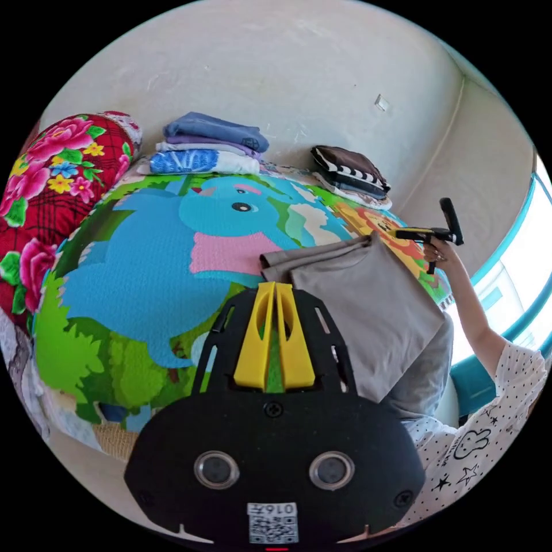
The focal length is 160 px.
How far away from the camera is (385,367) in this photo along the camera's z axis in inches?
8.74

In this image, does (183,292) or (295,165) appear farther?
(295,165)

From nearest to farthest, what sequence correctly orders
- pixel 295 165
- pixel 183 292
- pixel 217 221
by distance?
pixel 183 292 → pixel 217 221 → pixel 295 165

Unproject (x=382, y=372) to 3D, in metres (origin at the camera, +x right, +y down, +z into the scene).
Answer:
(0.179, 0.156, 0.216)

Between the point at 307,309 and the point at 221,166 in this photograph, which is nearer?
the point at 307,309

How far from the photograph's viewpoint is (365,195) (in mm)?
775

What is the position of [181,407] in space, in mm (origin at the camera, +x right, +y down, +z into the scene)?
(-35, 46, 42)

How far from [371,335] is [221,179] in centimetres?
64.0

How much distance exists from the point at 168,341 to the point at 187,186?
46.5 cm

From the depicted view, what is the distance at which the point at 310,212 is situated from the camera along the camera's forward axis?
0.48m

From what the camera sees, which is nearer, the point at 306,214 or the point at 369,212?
the point at 306,214

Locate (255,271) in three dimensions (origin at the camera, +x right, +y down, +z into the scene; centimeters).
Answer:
(-3.8, -1.7, 26.4)

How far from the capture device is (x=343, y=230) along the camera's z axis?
1.533ft

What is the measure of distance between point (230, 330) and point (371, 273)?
1.150ft

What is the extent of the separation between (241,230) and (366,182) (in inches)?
30.66

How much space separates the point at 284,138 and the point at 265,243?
2.981 feet

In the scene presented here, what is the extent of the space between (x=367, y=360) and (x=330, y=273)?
16.7 centimetres

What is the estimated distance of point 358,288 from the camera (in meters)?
0.30

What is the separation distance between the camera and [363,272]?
33.0 cm

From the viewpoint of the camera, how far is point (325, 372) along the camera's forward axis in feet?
0.20

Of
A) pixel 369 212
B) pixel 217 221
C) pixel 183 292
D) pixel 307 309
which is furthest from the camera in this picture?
pixel 369 212

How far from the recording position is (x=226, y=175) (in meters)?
0.53

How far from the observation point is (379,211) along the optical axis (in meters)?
0.84
